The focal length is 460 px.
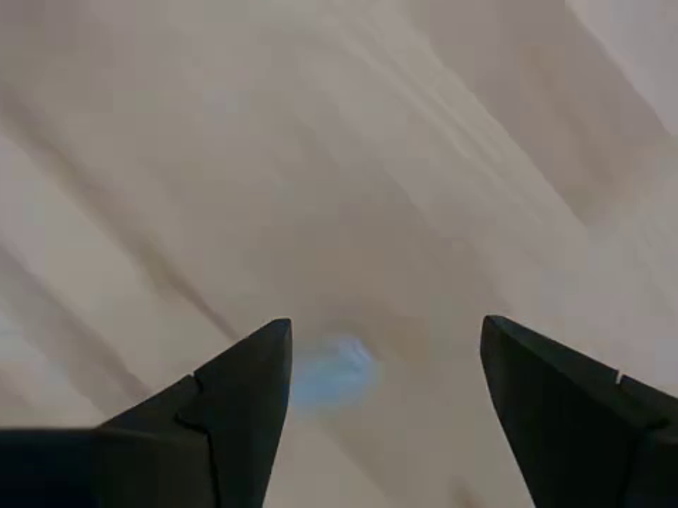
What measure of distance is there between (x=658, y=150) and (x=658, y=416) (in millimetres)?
165

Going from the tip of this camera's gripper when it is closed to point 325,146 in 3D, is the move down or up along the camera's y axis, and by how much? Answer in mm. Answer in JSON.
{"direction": "up", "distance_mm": 65}

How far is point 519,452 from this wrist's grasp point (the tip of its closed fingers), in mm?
37

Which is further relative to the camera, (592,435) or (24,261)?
(24,261)

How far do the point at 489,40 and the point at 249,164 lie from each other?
0.363ft

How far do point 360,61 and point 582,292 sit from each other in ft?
0.440

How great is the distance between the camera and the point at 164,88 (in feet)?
0.640

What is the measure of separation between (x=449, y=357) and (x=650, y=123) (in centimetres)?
12.6

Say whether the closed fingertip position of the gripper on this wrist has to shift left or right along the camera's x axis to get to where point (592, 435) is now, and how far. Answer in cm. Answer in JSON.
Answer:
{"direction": "right", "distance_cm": 2.6}

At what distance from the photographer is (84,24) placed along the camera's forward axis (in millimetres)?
195

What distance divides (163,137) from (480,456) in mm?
198

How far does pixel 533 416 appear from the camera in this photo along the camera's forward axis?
0.270 ft

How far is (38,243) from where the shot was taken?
0.206m

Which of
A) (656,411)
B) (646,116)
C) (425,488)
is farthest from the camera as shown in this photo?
(425,488)

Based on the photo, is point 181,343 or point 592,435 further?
point 181,343

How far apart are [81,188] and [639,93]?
238mm

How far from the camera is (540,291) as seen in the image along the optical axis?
19.4cm

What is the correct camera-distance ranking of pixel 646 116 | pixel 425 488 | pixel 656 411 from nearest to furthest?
pixel 656 411 < pixel 646 116 < pixel 425 488

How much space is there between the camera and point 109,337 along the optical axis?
208 millimetres

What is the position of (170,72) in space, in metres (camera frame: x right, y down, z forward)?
(-0.072, -0.077, 0.194)

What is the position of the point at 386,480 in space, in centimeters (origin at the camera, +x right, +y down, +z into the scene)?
(2.1, 10.3, 20.7)

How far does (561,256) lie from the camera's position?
192mm

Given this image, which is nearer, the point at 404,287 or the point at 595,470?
the point at 595,470

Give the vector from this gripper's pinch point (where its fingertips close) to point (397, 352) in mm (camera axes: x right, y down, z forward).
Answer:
(15, 24, 91)

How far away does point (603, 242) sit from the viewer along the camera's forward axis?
7.47 inches

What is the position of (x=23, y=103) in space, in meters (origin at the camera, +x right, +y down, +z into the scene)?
(-0.138, -0.066, 0.200)

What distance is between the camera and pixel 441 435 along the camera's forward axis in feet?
0.666
